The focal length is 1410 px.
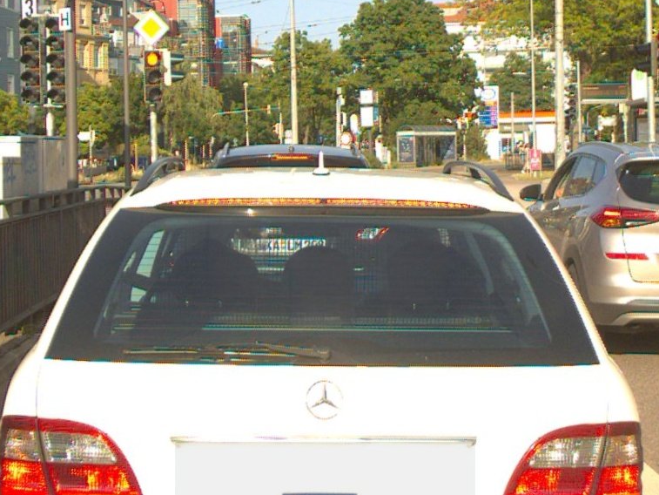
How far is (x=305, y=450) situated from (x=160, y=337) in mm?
436

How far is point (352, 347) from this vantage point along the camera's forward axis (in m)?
3.31

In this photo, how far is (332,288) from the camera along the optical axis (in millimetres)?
3525

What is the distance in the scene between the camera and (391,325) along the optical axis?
361cm

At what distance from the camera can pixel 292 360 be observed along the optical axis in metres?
3.33

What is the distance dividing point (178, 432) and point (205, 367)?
0.15 meters

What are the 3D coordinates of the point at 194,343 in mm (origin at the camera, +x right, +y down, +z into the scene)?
(-319, 215, 3332)

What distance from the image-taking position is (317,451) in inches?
131

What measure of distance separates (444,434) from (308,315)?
0.41 meters

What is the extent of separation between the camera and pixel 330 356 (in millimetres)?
3345

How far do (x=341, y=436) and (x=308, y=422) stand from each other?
0.08m

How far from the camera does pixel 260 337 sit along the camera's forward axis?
3.27 meters

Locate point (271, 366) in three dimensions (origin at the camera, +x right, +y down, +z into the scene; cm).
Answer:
(-14, 26, 329)

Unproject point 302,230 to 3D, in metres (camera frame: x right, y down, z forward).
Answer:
(-0.07, -0.04, 3.78)

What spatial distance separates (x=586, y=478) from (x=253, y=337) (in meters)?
0.85

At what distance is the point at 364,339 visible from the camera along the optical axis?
3.27 meters

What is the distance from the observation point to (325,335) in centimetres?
335

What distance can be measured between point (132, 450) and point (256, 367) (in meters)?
0.34
